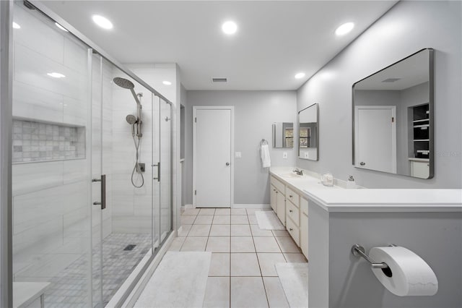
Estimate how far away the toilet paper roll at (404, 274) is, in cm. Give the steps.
Edge pixels: (372, 270), (433, 271)
True span ≈ 20.8 cm
Apparent span = √((433 − 372)² + (271 − 270)²) = 61 px
Focal length ≈ 180 px
Distance from the camera = focal length × true span ÷ apparent span = 180 × 20.8 ÷ 61 = 61.4 cm
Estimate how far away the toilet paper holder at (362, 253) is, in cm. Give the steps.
Edge pixels: (352, 245), (385, 268)
True span ≈ 15.6 cm
Apparent span = √((385 − 352)² + (268 − 245)²) = 40 px
Distance from the camera = focal length × true span ÷ apparent span = 180 × 15.6 ÷ 40 = 70.2 cm
